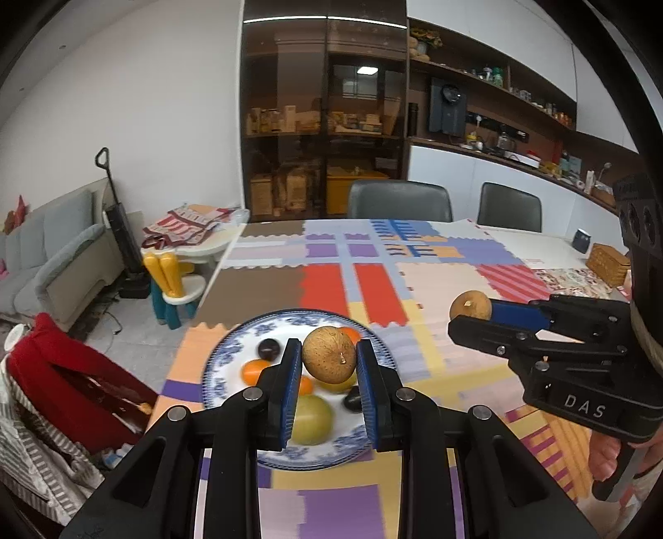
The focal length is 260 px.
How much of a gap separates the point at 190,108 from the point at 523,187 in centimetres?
211.1

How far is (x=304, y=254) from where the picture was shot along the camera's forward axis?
0.523 metres

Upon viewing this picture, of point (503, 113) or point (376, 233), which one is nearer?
point (376, 233)

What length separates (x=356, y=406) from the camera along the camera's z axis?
0.225 m

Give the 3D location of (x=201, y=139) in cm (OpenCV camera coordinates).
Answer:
(-79.3, -88.7, 126.7)

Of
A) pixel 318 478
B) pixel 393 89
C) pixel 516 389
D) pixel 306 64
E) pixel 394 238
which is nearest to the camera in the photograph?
pixel 318 478

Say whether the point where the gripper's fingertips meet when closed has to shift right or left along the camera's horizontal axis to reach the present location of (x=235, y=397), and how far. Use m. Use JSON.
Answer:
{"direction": "left", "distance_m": 0.031}

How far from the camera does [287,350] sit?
110mm

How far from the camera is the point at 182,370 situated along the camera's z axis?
0.261m

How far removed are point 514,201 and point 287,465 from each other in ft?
3.909

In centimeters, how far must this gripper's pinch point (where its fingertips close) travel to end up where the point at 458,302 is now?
8.6

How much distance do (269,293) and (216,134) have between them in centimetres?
139.1

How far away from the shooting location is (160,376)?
101.5 centimetres

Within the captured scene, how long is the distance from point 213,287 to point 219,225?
964 mm

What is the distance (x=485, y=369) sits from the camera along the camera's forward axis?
273 mm

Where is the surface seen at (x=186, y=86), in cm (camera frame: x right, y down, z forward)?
(-88.8, -121.7, 104.7)

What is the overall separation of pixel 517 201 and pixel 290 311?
108.3cm

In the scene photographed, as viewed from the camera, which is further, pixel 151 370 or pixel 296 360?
pixel 151 370

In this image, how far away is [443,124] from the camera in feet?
4.142

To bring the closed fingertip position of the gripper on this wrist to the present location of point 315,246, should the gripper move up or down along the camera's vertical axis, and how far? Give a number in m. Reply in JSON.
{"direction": "up", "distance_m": 0.114}

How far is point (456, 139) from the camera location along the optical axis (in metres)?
1.340

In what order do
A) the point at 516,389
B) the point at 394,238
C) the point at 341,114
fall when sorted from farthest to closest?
1. the point at 341,114
2. the point at 394,238
3. the point at 516,389

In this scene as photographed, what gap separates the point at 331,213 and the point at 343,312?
1029 millimetres

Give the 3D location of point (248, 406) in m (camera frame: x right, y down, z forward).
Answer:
(-0.026, 0.040, 0.073)

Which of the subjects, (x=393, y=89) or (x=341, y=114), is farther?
(x=341, y=114)

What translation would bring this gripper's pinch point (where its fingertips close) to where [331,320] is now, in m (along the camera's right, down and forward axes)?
(0.004, 0.016, 0.208)

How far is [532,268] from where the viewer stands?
513mm
